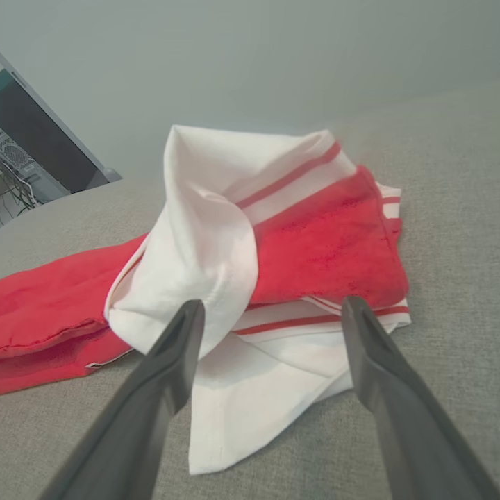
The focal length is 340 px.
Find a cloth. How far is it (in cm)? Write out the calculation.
Location: (271, 240)
Opposite edges: (182, 127), (329, 395)
Apparent size = sqrt((329 - 182)^2 + (395 - 127)^2) = 306 px
Physical size: about 12.5 cm
Distance = focal length * physical size / apparent size = 340 * 12.5 / 306 = 13.9 cm
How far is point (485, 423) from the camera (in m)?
0.12
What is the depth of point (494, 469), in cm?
11.1
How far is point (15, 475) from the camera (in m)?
0.20
